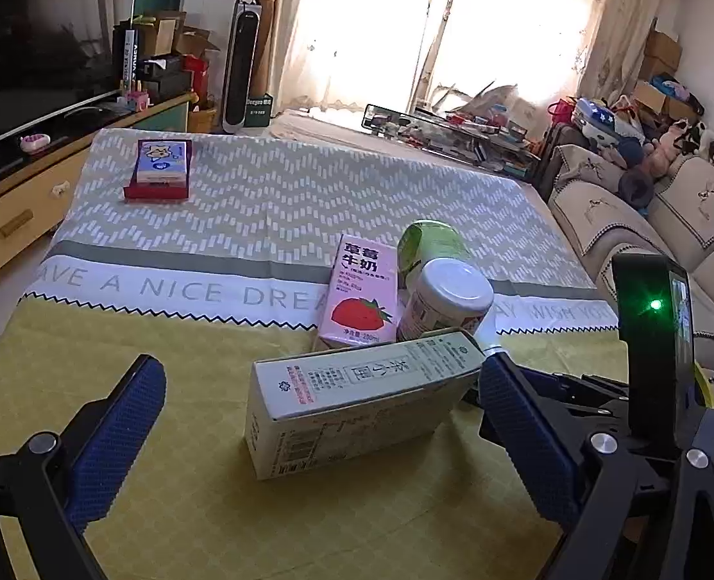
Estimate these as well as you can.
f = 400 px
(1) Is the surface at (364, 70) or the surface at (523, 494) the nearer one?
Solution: The surface at (523, 494).
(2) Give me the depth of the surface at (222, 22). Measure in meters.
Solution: 1.90 m.
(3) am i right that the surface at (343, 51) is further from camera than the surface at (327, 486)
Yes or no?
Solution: Yes.
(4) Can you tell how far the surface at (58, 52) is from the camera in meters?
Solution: 1.06 m.
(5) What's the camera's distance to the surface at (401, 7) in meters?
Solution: 2.28 m.
